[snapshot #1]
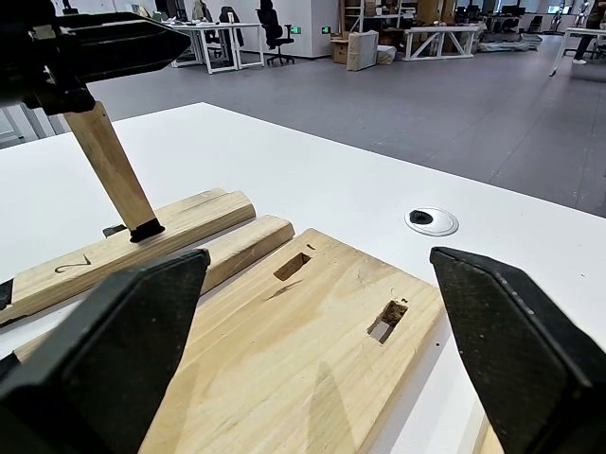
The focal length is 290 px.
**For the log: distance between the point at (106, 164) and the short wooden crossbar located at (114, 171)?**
roughly 0.3 inches

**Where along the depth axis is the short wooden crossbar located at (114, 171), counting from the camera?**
roughly 9.2 inches

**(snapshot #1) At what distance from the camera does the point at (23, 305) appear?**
roughly 8.7 inches

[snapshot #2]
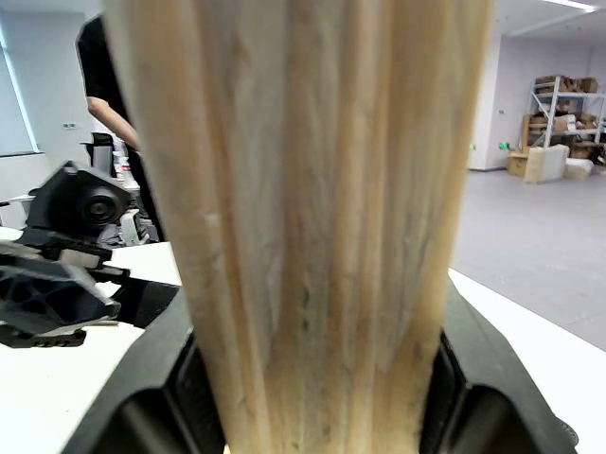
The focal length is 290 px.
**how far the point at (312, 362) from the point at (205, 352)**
roughly 0.8 inches

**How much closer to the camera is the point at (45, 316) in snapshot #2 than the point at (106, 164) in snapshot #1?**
4.0 inches

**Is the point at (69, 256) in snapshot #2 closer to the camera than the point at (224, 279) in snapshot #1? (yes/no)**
yes

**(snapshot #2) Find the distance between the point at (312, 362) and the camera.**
roughly 2.3 inches

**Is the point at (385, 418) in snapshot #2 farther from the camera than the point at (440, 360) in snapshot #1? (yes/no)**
no

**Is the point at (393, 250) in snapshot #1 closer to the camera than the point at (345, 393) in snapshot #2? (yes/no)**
no

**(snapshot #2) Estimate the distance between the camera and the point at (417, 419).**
roughly 2.4 inches

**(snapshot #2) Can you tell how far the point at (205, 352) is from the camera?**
roughly 2.2 inches

